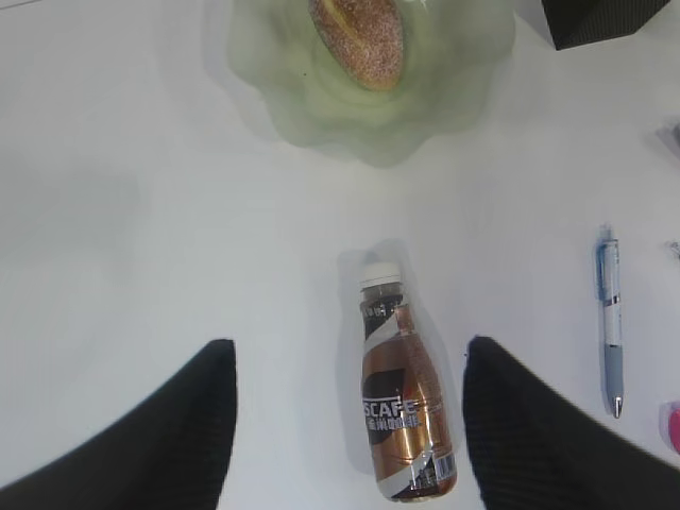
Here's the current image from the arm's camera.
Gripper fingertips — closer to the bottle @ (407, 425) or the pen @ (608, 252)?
The bottle
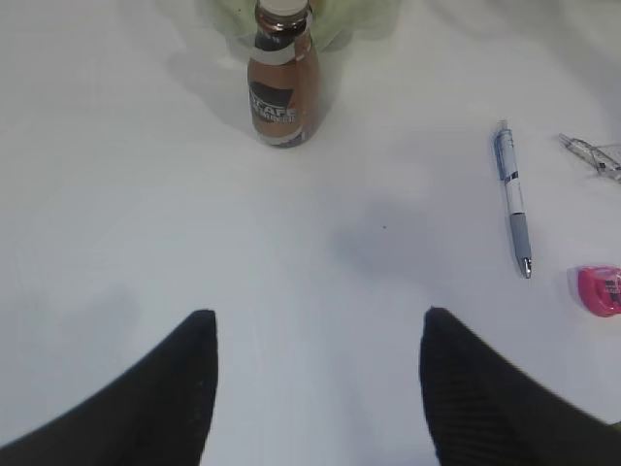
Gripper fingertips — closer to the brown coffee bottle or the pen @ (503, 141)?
The brown coffee bottle
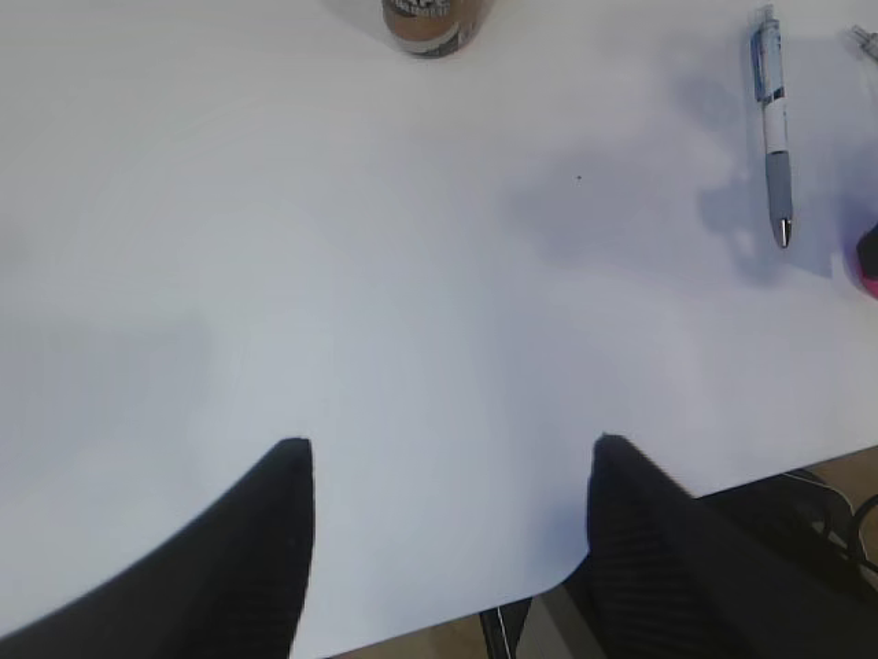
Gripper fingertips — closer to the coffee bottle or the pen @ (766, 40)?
The coffee bottle
